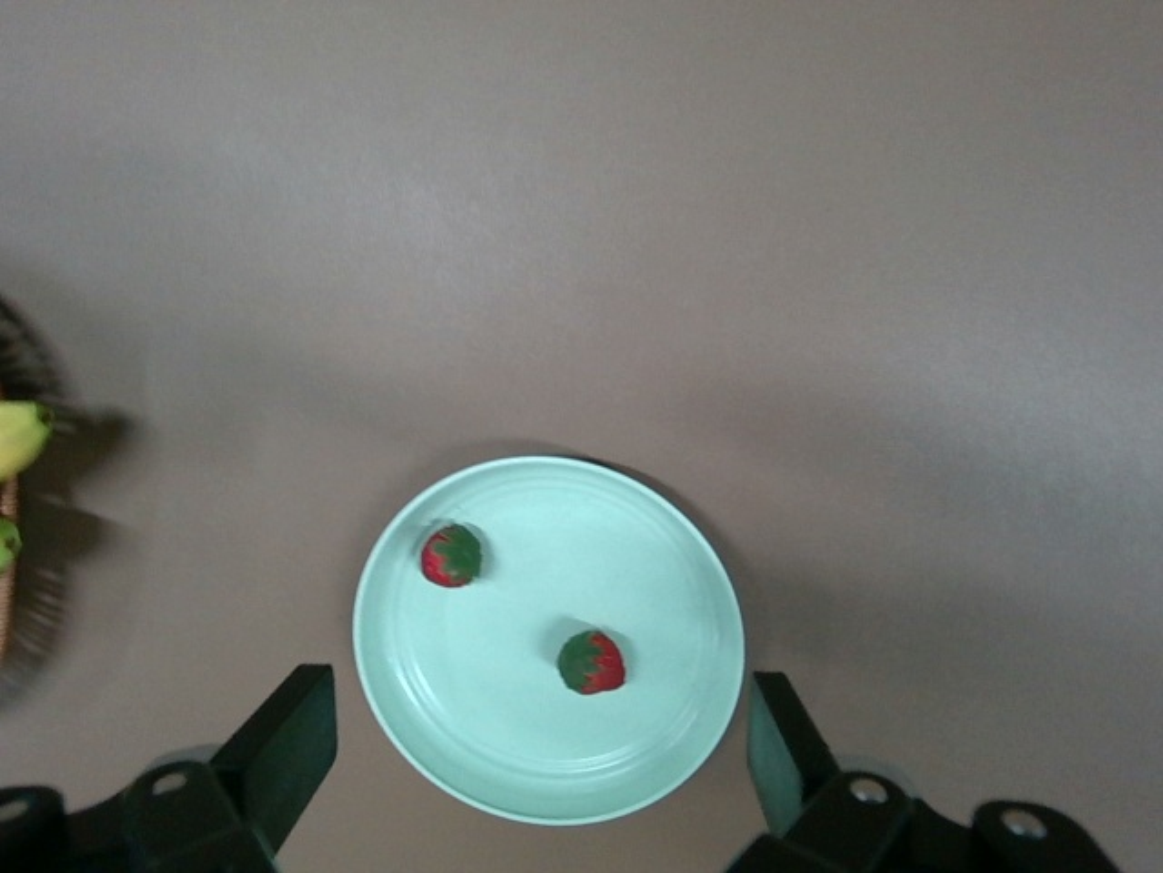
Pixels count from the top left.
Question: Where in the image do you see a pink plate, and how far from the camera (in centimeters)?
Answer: not in the image

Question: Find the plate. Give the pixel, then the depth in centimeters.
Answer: (435, 726), 38.2 centimetres

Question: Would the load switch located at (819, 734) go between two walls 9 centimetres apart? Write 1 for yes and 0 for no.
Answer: no load switch visible

